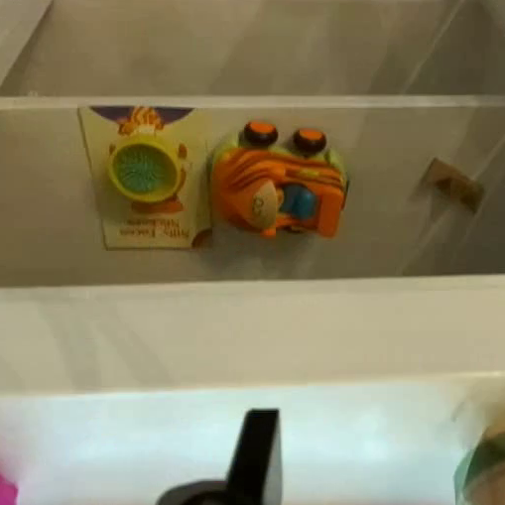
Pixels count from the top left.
### Measure the orange toy at pixel (280, 185) for me, longest side.
(A) 121 mm (B) 83 mm
A

### How wide is the orange toy at pixel (280, 185), so I know how far to open the claw?
(A) 119 mm (B) 55 mm (C) 81 mm
C

### What distance is the orange toy at pixel (280, 185) from the camera at?
(A) 1356 mm (B) 632 mm
B

